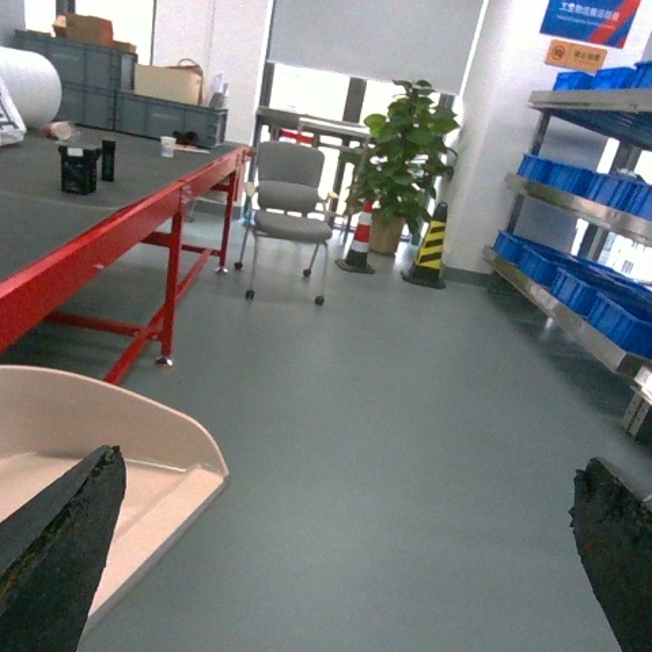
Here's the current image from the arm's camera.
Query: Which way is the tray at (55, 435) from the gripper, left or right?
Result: left
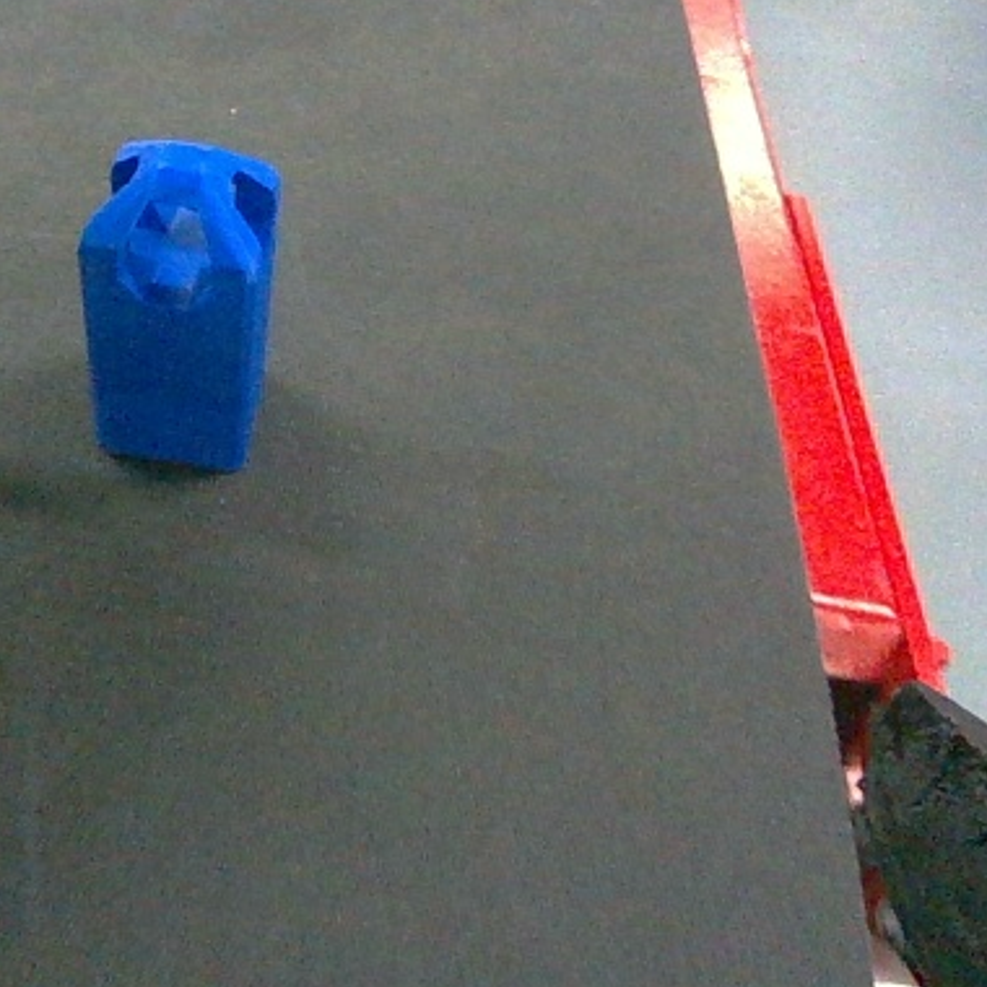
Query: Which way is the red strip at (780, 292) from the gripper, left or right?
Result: right
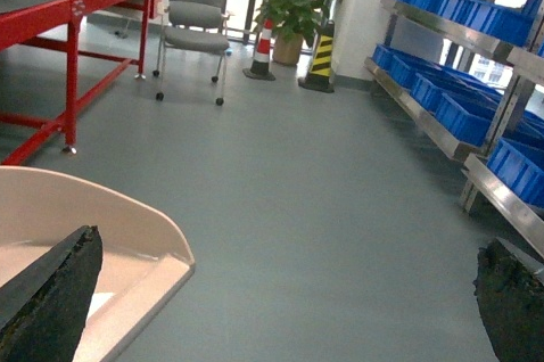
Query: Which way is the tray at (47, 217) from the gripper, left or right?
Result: left
